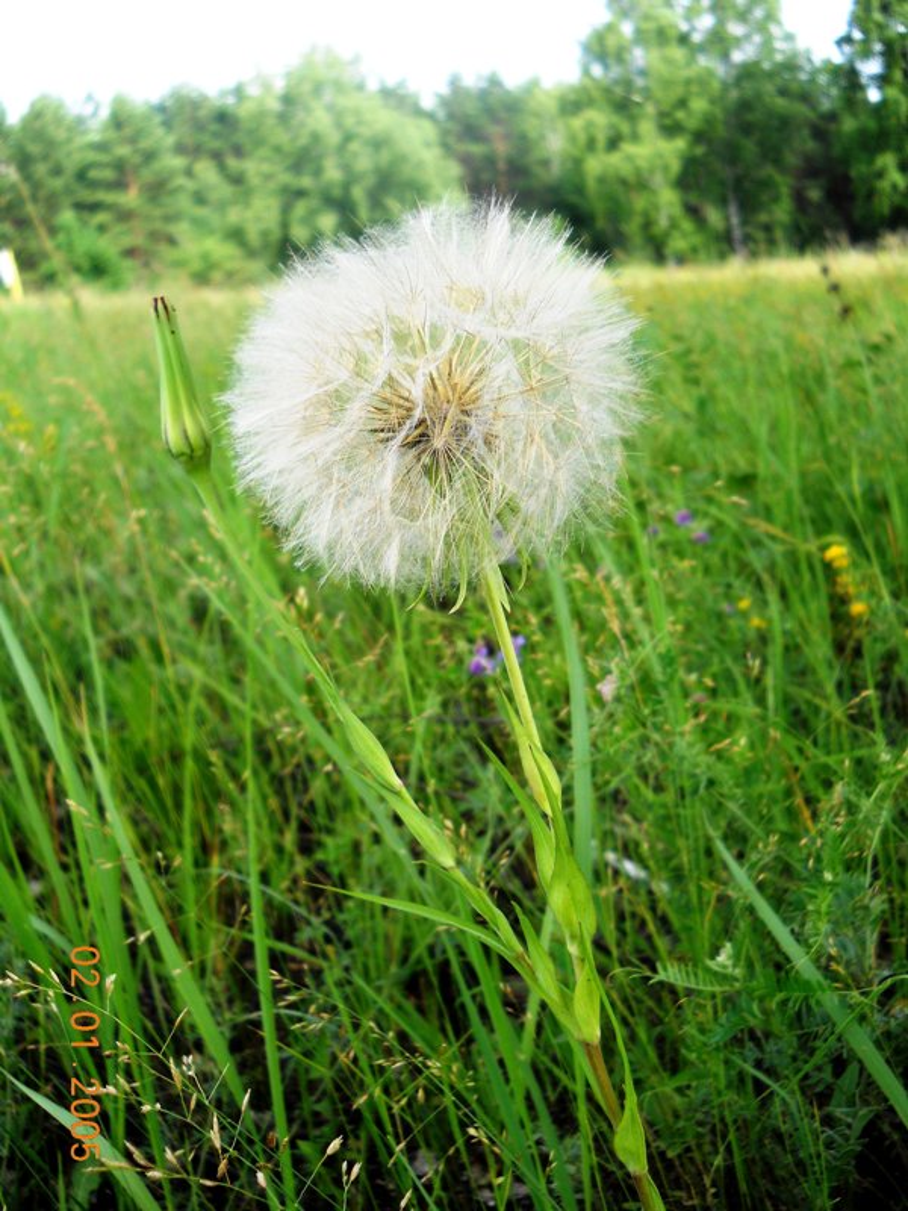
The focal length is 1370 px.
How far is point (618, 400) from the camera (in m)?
0.32
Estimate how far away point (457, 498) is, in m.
0.29
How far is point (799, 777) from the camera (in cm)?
42.3
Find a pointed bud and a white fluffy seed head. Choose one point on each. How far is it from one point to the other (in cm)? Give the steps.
Pointed bud: at (179, 394), depth ≈ 28.2 cm
White fluffy seed head: at (435, 397), depth ≈ 29.0 cm
Gap across the image ≈ 5.3 cm
Depth gap = 29.0 - 28.2 = 0.8 cm
Distance = √(gap across the image² + depth gap²) = √(5.3² + 0.8²) = 5.4 cm
